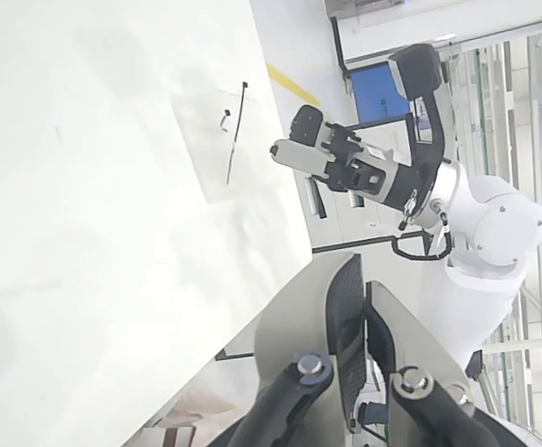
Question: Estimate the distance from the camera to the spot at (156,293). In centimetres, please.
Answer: 29.0 cm

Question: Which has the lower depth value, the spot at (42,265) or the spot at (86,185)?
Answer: The spot at (42,265)

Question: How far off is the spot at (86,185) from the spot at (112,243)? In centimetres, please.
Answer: 3.7 cm

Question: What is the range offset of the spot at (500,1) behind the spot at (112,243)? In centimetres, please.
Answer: 307.5 cm

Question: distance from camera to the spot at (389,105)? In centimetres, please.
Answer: 467.4 cm

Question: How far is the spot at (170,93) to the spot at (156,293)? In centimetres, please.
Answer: 18.1 cm

